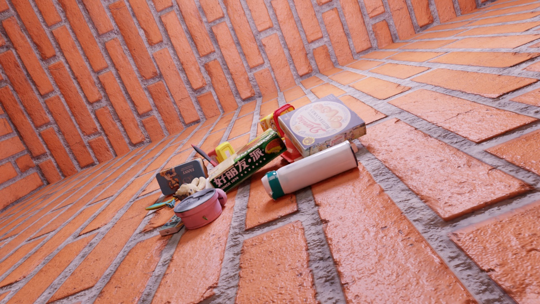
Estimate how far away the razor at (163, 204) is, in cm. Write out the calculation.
Edges: (145, 209), (177, 195)
Actual span parallel to the image plane ≈ 11.1 cm
Span in the image = √((177 − 145)² + (209 − 195)²) = 35 px
Focal length ≈ 390 px
Distance from the camera = focal length × actual span / span in the image = 390 × 11.1 / 35 = 123.7 cm
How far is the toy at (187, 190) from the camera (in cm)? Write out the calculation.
Edges: (173, 196), (206, 179)
Actual span parallel to the image plane ≈ 11.3 cm
Span in the image = √((206 − 173)² + (196 − 179)²) = 37 px
Distance from the camera = focal length × actual span / span in the image = 390 × 11.3 / 37 = 119.1 cm
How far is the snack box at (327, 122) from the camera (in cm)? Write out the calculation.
Edges: (289, 139), (355, 112)
Actual span parallel to the image plane ≈ 19.5 cm
Span in the image = √((355 − 289)² + (139 − 112)²) = 71 px
Distance from the camera = focal length × actual span / span in the image = 390 × 19.5 / 71 = 107.1 cm
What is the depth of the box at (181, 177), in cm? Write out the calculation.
Edges: (159, 187), (206, 167)
Actual span parallel to the image plane ≈ 17.5 cm
Span in the image = √((206 − 159)² + (187 − 167)²) = 51 px
Distance from the camera = focal length × actual span / span in the image = 390 × 17.5 / 51 = 133.8 cm
